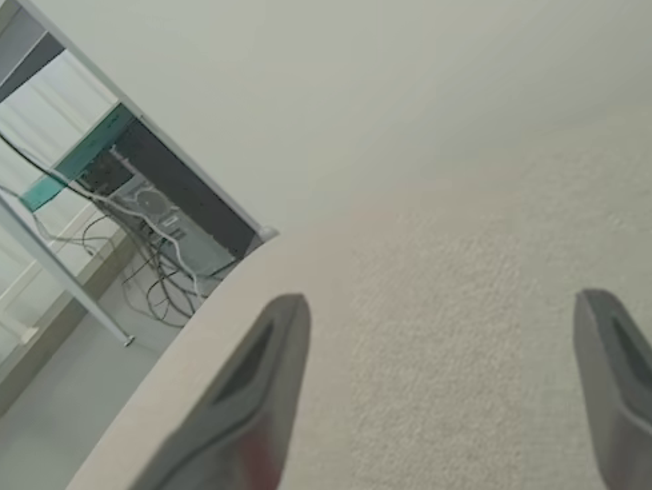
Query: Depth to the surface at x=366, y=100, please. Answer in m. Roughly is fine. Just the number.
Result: 0.88
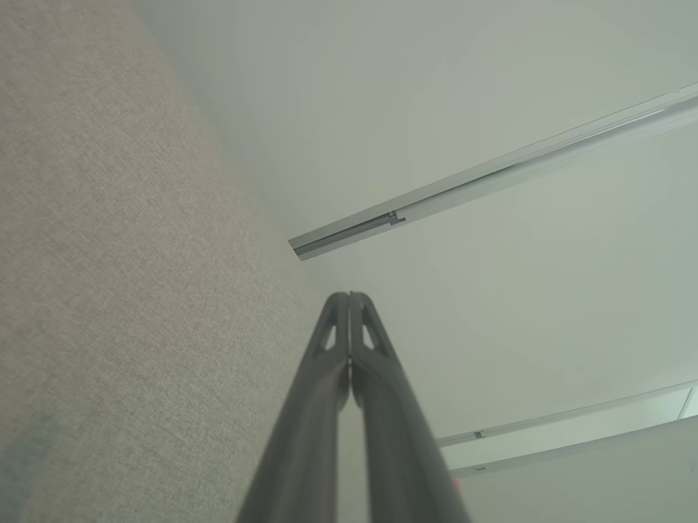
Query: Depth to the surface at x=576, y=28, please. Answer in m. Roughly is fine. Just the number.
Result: 0.57
